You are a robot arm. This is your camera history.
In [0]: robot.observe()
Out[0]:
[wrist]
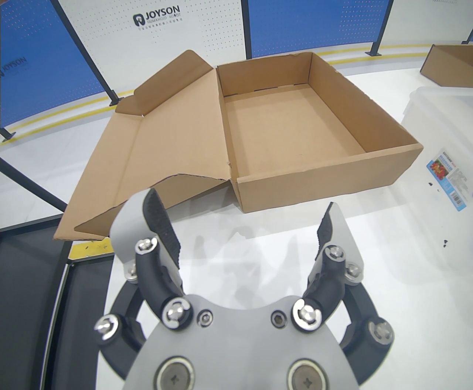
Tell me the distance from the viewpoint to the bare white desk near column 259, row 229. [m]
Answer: About 0.230 m.
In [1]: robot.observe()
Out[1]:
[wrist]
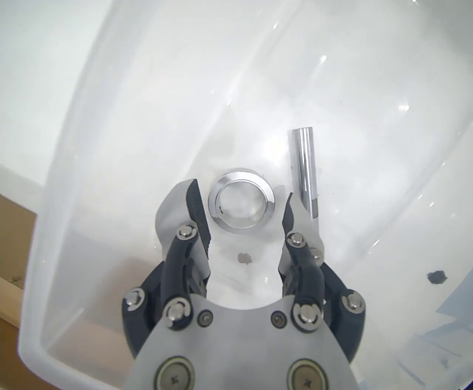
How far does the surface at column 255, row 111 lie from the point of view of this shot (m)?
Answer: About 0.126 m.
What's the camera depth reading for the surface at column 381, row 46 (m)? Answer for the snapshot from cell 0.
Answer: About 1.689 m.
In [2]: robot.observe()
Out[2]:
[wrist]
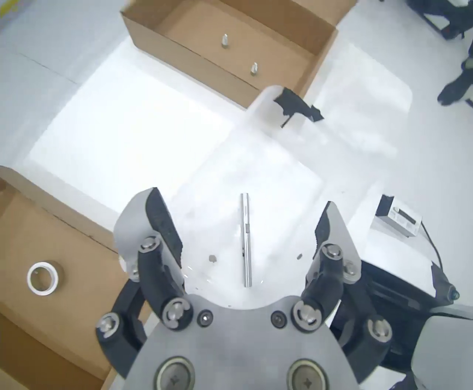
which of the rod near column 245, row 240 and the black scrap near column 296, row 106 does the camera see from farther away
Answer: The rod.
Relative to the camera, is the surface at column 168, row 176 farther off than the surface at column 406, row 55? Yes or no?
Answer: No.
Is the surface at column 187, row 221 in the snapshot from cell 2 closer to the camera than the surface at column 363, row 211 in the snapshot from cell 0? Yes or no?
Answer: No.
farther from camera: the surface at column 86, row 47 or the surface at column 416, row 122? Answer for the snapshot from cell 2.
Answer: The surface at column 416, row 122.
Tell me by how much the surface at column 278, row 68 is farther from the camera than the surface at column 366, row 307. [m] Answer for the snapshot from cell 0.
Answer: About 0.305 m.
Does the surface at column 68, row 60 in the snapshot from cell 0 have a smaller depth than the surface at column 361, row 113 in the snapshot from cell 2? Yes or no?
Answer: No.
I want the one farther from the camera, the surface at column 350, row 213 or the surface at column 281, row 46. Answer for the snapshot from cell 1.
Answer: The surface at column 350, row 213.
